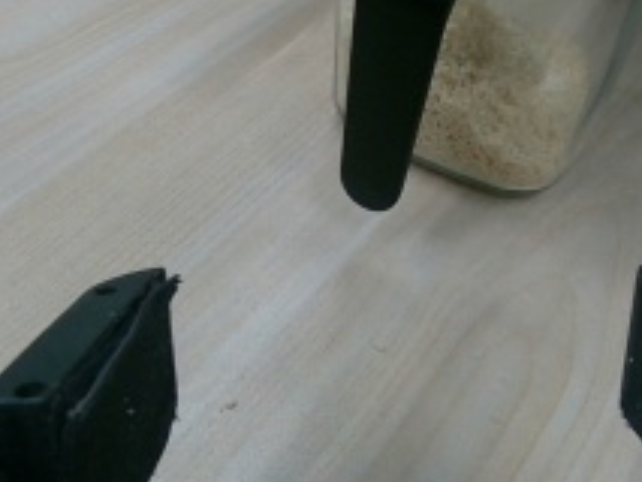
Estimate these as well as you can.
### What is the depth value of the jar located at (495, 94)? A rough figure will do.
approximately 16 centimeters

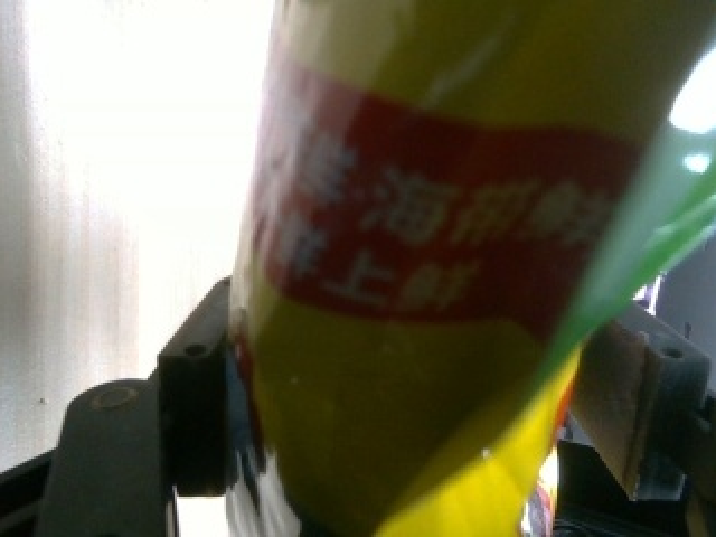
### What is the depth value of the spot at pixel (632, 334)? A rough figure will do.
approximately 8 centimeters

